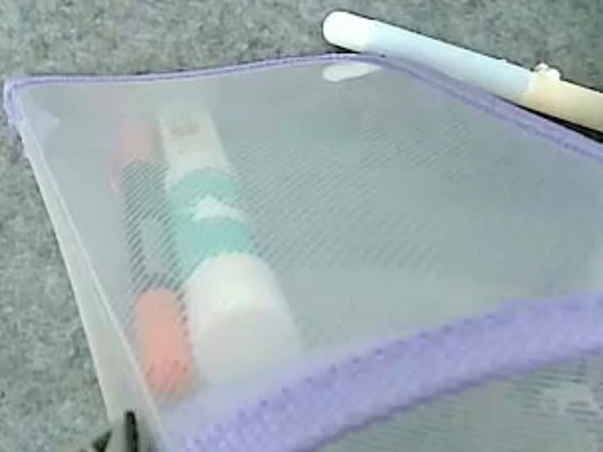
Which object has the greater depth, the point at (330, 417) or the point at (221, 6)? the point at (221, 6)
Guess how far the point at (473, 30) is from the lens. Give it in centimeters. about 32.8 centimetres
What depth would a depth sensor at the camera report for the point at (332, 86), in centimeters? about 27.9 centimetres
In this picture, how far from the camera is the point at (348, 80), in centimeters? about 28.6 centimetres
